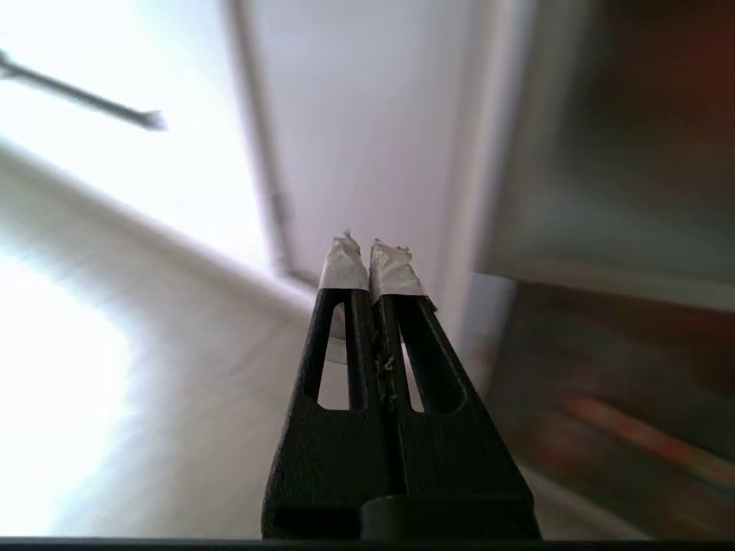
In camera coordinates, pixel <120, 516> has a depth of 1.212 m.
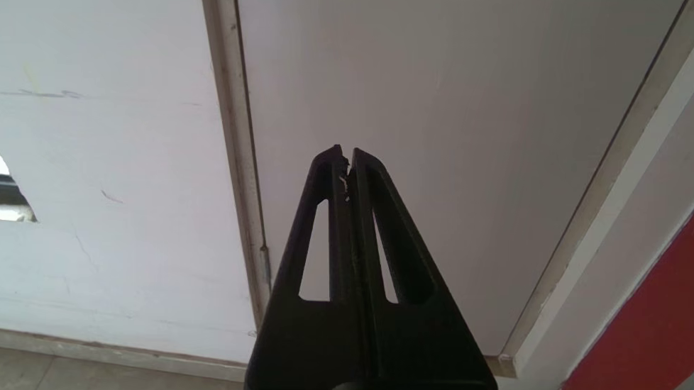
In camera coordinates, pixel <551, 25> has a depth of 0.552 m.
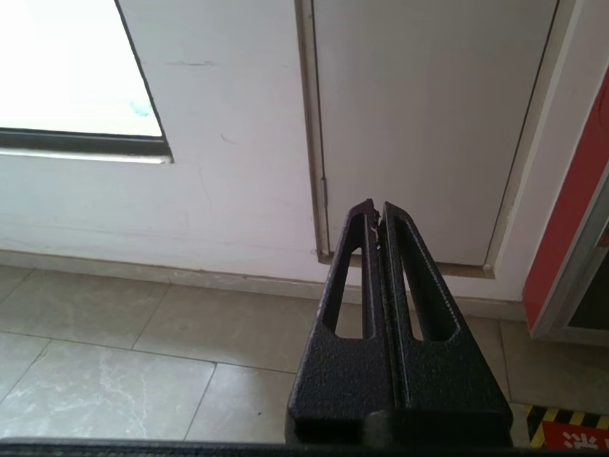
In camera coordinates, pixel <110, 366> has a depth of 1.301 m.
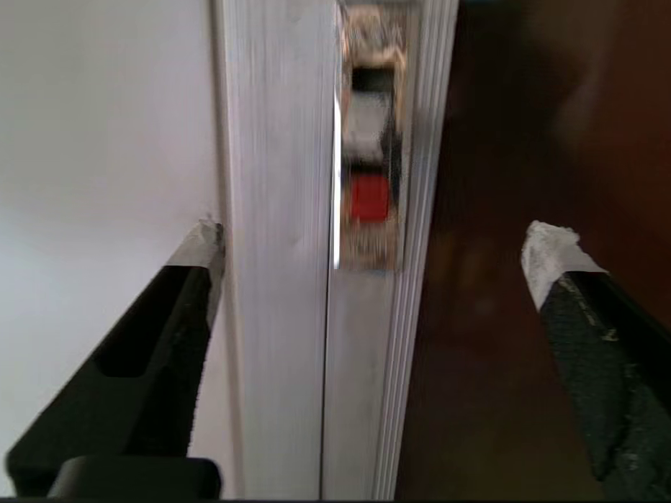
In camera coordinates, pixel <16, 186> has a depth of 0.460 m.
